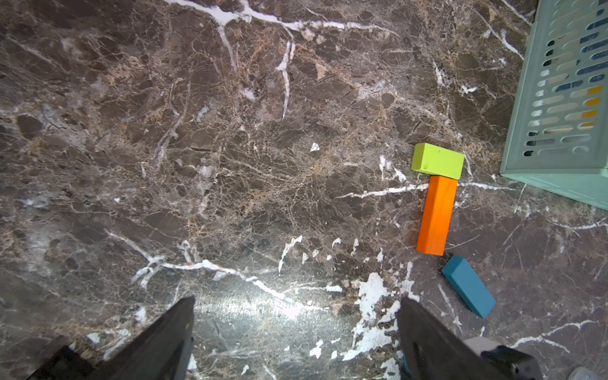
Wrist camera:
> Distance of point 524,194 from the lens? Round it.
approx. 13 in
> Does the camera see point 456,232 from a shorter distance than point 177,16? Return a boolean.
false
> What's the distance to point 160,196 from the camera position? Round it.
approx. 7 in
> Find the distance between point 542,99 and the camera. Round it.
approx. 11 in
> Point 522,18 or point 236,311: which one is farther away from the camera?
point 522,18
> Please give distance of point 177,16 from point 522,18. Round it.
approx. 17 in
